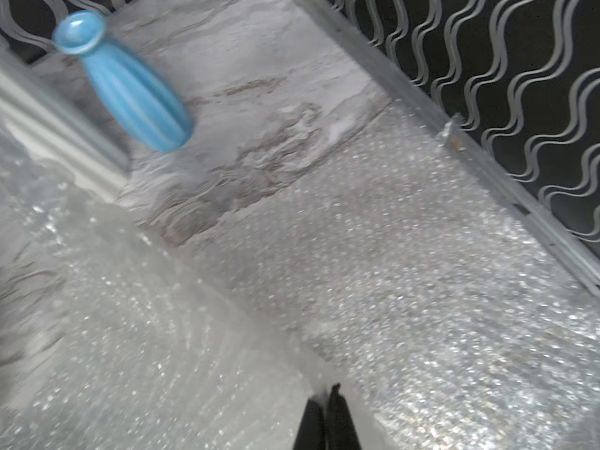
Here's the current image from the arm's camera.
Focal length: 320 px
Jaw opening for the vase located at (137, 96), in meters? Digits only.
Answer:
0.046
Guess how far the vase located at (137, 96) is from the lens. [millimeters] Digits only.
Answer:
282
